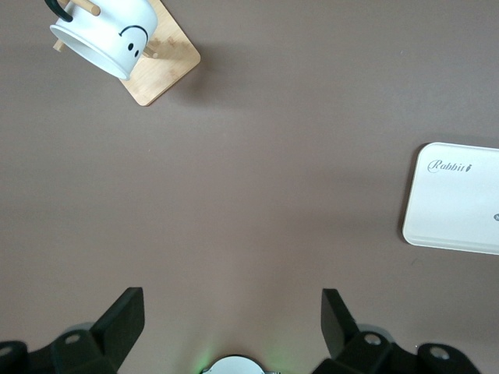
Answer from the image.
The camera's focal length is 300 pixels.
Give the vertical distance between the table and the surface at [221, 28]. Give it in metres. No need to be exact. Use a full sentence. Relative to the table, the height of the surface at [221, 28] is 0.00 metres.
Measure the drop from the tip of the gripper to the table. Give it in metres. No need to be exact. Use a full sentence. To bring its tips level with the table, the hand must descend 0.49 metres.
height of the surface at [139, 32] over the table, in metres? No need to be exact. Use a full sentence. Measured up from the table, the surface at [139, 32] is at 0.26 metres.
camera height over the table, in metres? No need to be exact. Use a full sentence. The camera is 0.64 metres above the table.
